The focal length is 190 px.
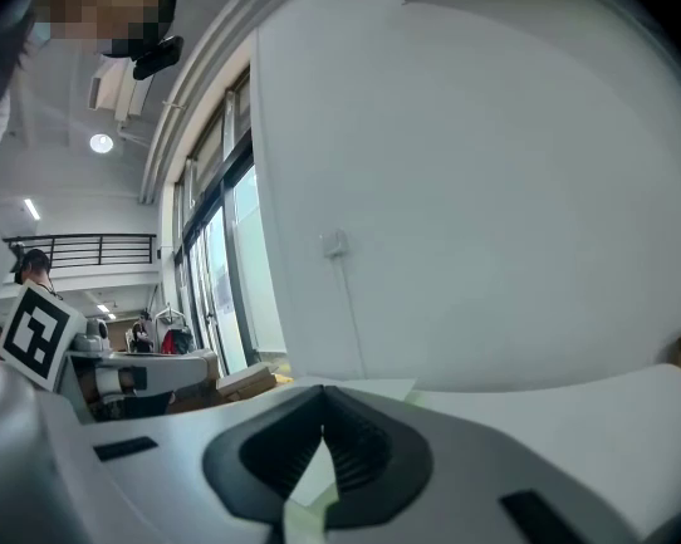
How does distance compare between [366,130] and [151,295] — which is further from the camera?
[151,295]

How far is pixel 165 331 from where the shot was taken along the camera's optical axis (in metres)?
2.124

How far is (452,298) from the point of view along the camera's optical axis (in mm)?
474

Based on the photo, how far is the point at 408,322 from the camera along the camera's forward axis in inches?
21.24

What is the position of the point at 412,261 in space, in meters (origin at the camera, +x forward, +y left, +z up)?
(0.540, -0.211, 0.031)

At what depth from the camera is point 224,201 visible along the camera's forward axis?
70.13 inches

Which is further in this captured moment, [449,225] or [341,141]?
[341,141]

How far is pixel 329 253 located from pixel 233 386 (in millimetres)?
718

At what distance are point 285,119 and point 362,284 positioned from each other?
981 mm

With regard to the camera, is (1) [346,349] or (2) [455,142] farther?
(1) [346,349]

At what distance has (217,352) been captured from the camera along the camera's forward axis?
2.020m

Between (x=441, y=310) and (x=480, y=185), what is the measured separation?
35.9 cm

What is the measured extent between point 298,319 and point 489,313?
2.277 feet

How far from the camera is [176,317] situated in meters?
2.322

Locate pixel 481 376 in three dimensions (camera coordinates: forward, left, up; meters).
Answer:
(0.407, -0.393, -0.273)

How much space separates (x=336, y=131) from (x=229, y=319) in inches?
79.28

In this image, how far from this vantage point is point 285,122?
869mm

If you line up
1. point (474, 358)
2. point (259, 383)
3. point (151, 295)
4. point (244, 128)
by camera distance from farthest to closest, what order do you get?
1. point (151, 295)
2. point (244, 128)
3. point (259, 383)
4. point (474, 358)

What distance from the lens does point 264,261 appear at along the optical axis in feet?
4.896

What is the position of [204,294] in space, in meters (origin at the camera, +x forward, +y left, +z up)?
(2.158, 1.826, -0.273)

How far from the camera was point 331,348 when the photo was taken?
69.5 cm

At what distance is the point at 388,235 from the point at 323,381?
22.94 inches

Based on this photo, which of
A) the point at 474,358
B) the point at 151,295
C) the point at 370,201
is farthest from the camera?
the point at 151,295
